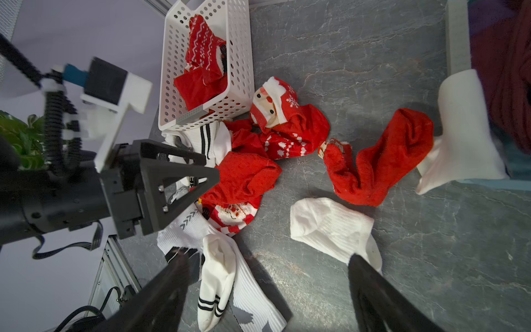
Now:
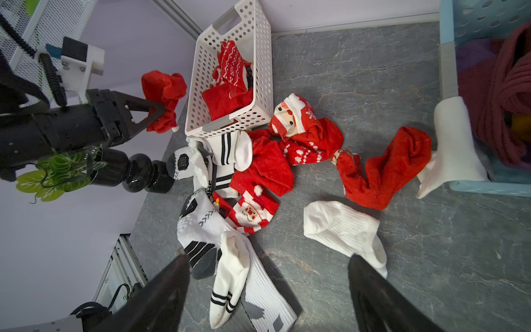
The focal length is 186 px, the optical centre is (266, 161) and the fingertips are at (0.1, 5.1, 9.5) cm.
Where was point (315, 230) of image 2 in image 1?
[303, 232]
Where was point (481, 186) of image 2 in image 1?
[497, 182]
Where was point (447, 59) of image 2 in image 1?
[455, 22]
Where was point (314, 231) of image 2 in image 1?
[301, 233]
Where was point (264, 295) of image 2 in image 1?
[252, 300]
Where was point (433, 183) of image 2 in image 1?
[437, 179]
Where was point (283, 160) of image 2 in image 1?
[264, 155]
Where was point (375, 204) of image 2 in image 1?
[369, 202]
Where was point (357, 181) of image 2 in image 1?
[347, 179]
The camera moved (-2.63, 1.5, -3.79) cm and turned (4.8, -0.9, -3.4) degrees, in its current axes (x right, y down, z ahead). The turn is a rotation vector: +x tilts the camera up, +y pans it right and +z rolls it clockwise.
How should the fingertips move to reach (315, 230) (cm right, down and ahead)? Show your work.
Same point in image 1: (303, 232)
Lens distortion: small
Corrected for the turn = (303, 232) rotated by (-4.8, 0.9, 3.4) degrees = (303, 253)
Shift in y = 253 - 230 = 23 px
Pixels from centre = 253 - 161 = 92 px
Depth = (focal length * move down - pixels from centre * move ahead) / shift = (186 * 1.5 - 92 * (-3.79)) / 23 = (279 - (-348.68)) / 23 = 627.68 / 23 = 27.3 cm
Right of the camera ~ 7.3 cm
Down from the camera ~ 9.4 cm
Offset = (right, down, depth) - fingertips = (7.3, 9.4, 27.3) - (0.1, 5.1, 9.5) = (7.2, 4.3, 17.8) cm
Would closing now pinch that exact spot? no
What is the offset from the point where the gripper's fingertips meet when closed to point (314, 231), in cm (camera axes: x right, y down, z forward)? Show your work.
Same point in image 1: (301, 233)
Lens distortion: small
Corrected for the turn = (301, 233) rotated by (-4.8, 0.9, 3.4) degrees = (300, 254)
Shift in y = 254 - 231 = 23 px
Pixels from centre = 254 - 161 = 93 px
Depth = (focal length * move down - pixels from centre * move ahead) / shift = (186 * 1.5 - 93 * (-3.79)) / 23 = (279 - (-352.47)) / 23 = 631.47 / 23 = 27.5 cm
Right of the camera ~ 7.1 cm
Down from the camera ~ 9.6 cm
Offset = (right, down, depth) - fingertips = (7.1, 9.6, 27.5) - (0.1, 5.1, 9.5) = (7.0, 4.5, 18.0) cm
Would closing now pinch that exact spot? no
